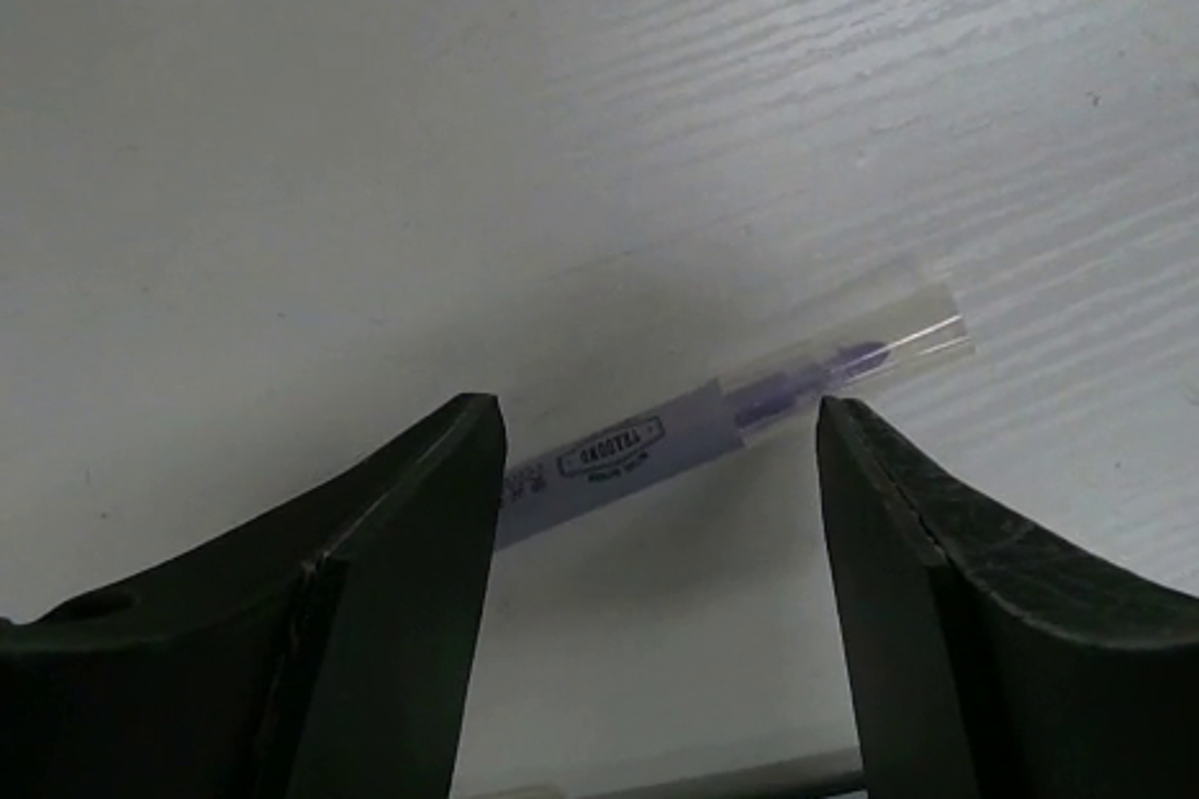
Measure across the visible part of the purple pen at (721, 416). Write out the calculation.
Real span ≈ 1.1 cm
Opposite edges: (707, 383), (734, 447)
Apparent span = sqrt((734 - 707)^2 + (447 - 383)^2) = 69 px
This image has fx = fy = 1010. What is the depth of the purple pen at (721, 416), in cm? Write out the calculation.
Depth = focal length * real span / apparent span = 1010 * 1.1 / 69 = 16.1 cm
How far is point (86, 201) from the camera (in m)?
0.158
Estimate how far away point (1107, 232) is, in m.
0.161
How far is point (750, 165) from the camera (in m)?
0.159
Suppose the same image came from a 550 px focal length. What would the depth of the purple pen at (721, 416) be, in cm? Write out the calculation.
Depth = focal length * real span / apparent span = 550 * 1.1 / 69 = 8.8 cm
